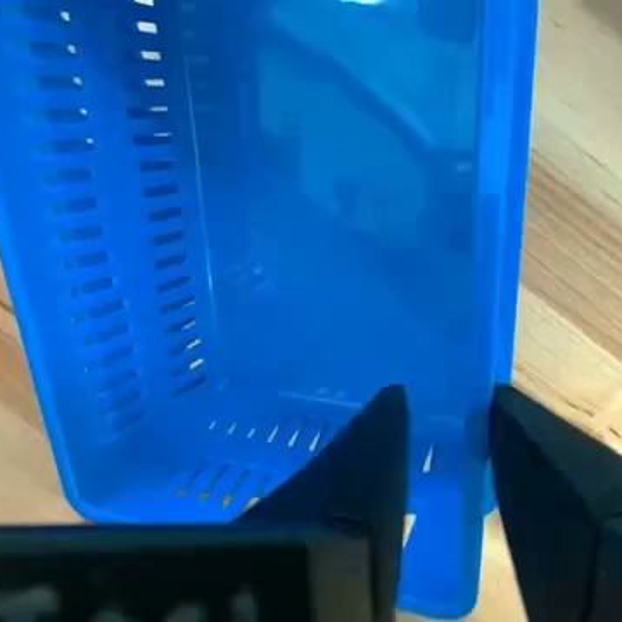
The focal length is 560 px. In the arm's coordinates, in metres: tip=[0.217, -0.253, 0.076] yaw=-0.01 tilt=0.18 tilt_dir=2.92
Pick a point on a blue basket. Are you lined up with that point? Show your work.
Blue basket: at (479, 406)
Going straight down, the gripper lands at: (470, 298)
Error right in the image ≈ 0.005 m
Error up in the image ≈ 0.002 m
Image right, in the arm's axes = (cos(yaw), sin(yaw)) = (cos(-0.01), sin(-0.01)) = (1.000, -0.010)
Image up, in the arm's axes = (-sin(yaw), cos(yaw)) = (0.010, 1.000)
Move = error right * image right + error up * image up = 0.005 * (1.000, -0.010) + 0.002 * (0.010, 1.000) = (0.005, 0.002) m
New position = tip + move = (0.217, -0.253) + (0.005, 0.002) = (0.222, -0.251) m
Length of the move = sqrt(0.005^2 + 0.002^2) = 0.005 m
Lined up (within 0.02 m)? 0.005 < 0.02, so yes
